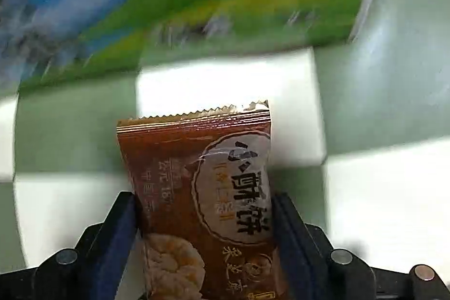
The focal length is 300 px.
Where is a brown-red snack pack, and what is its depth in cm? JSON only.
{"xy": [198, 168], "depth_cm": 9.9}
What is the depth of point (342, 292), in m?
0.059
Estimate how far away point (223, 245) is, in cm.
9.9
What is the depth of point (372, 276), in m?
0.061
